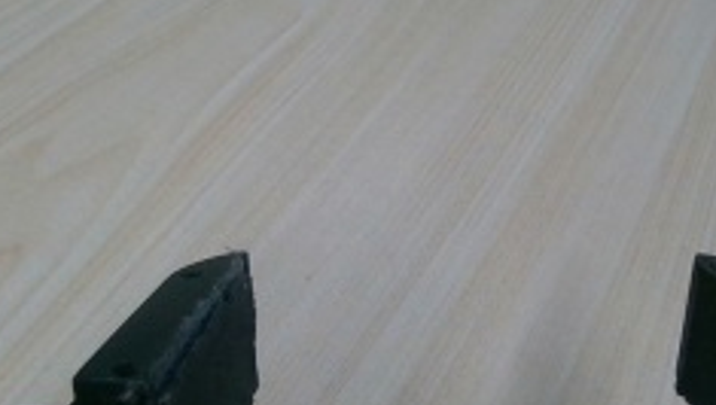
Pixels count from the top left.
The range offset of the point at x=528, y=77 beyond the point at x=50, y=254 is 3.9 cm.
Relative to the camera, the point at x=501, y=348 sits at a depth of 14.8 cm.
The camera's distance to the point at x=504, y=293 comes out to 15.7 cm.
The z-distance from the camera to the point at x=31, y=117 is 19.8 cm.
A straight line from the point at x=50, y=254 to the point at x=208, y=150 would be 4.8 cm long.
The image puts the point at x=668, y=111 at a depth of 19.5 cm.
The distance from the point at x=31, y=117 to the point at x=504, y=293 is 14.2 cm.
